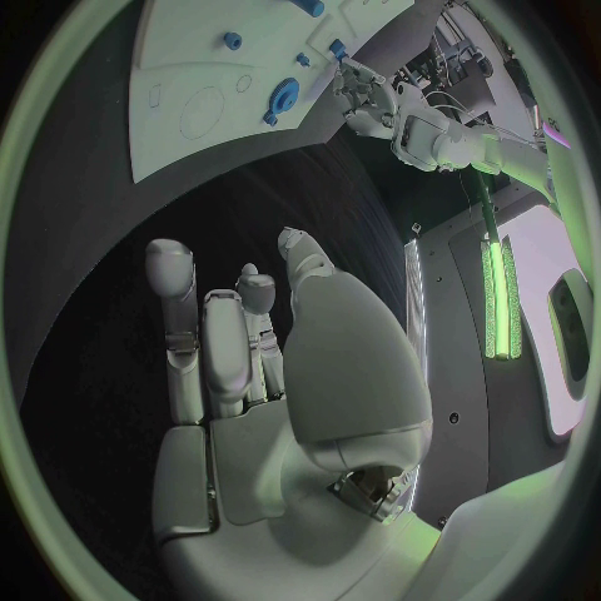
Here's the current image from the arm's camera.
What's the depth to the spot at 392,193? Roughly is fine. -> Depth: 2.4 m.
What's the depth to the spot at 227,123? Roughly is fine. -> Depth: 0.2 m.
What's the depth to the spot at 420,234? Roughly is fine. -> Depth: 2.6 m.
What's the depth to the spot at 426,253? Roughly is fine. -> Depth: 2.3 m.
